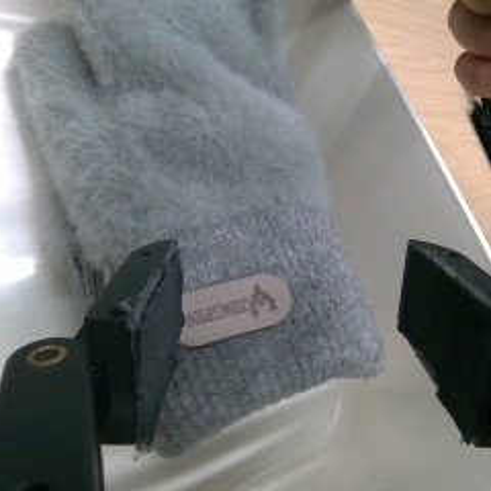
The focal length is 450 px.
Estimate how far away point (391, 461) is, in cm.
19.6
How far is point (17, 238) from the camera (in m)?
0.178
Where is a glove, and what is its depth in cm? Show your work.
Location: (170, 142)
Edge pixels: (74, 243), (322, 166)
Span in pixels = √((322 - 74)² + (243 - 166)²) = 260 px
Physical span ≈ 10.2 cm
Distance from the camera = focal length · physical span / span in pixels = 450 · 10.2 / 260 = 17.7 cm
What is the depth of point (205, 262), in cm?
15.5
